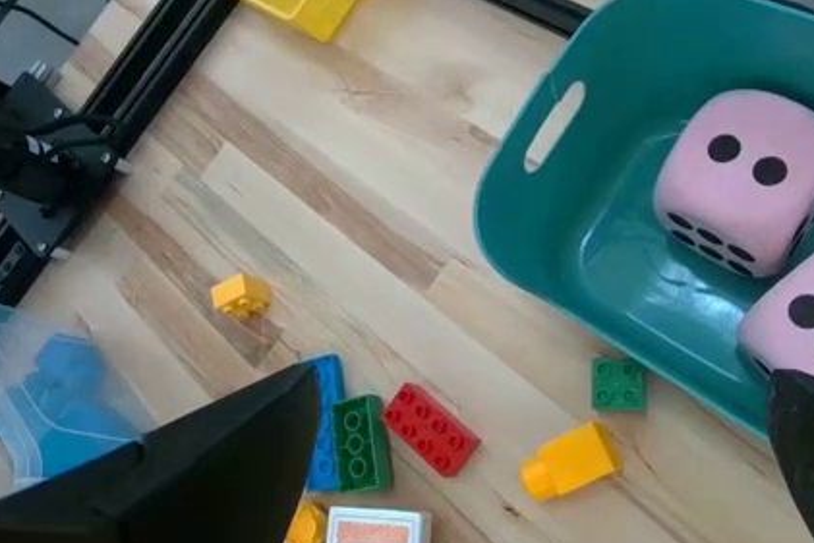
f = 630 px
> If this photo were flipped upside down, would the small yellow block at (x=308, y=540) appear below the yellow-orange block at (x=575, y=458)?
no
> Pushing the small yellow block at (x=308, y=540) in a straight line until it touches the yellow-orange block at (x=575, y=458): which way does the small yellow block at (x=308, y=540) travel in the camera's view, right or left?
right
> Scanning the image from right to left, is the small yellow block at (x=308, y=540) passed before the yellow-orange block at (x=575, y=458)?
no
